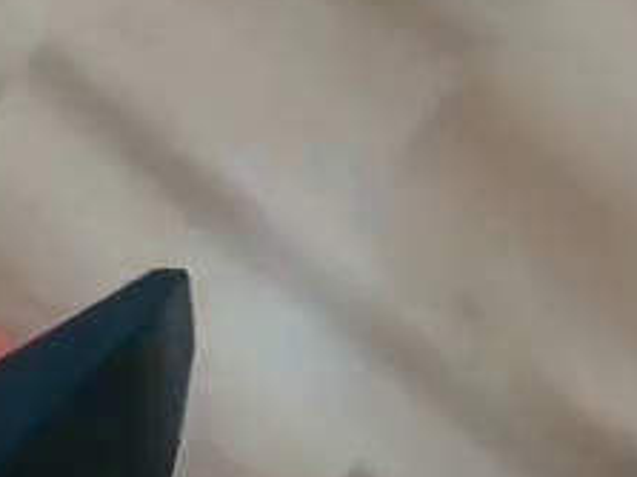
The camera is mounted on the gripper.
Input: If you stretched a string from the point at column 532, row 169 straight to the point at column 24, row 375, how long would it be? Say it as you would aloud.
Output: Twenty-six centimetres.
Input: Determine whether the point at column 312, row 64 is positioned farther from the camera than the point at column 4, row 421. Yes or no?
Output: Yes.
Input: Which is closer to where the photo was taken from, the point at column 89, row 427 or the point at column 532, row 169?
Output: The point at column 89, row 427.
